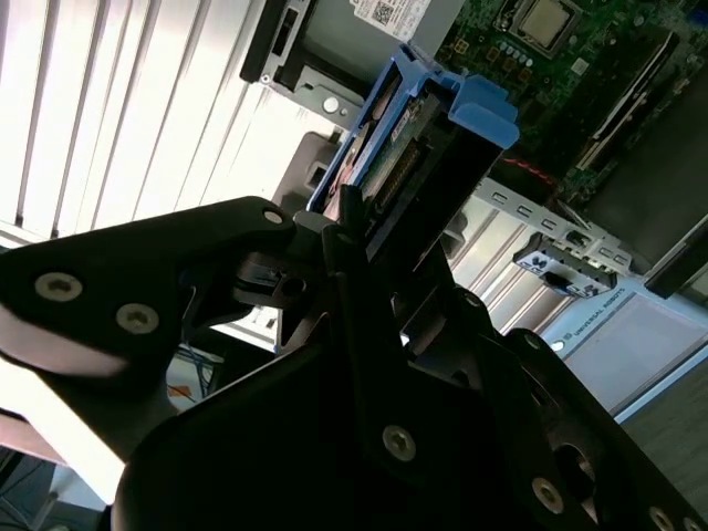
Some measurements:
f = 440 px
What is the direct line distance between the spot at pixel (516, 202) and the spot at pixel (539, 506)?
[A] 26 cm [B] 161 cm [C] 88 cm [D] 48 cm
A
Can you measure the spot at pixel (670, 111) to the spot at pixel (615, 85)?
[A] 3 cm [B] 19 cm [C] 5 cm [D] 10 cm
D
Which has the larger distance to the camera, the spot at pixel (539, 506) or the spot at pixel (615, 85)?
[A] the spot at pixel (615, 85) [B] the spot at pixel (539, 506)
A
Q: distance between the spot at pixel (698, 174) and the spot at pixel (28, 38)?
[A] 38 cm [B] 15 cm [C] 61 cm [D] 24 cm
C
